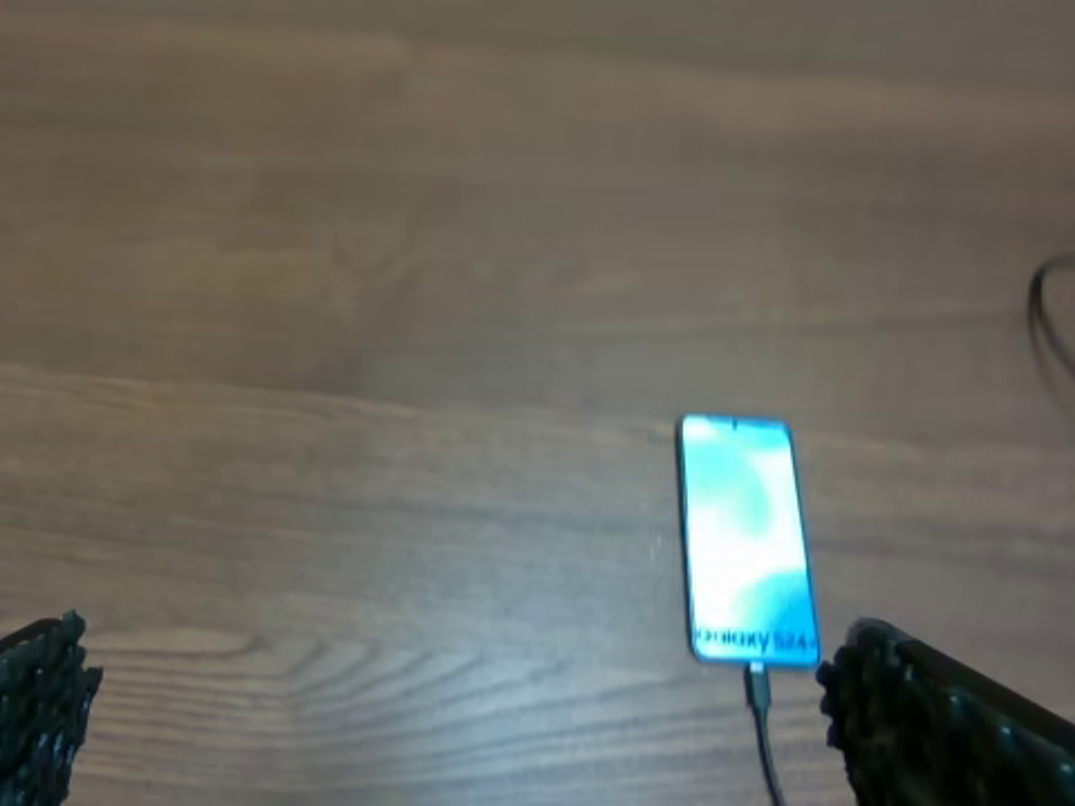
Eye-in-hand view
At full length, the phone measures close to 158 millimeters.
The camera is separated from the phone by 463 millimeters.
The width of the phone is 78 millimeters.
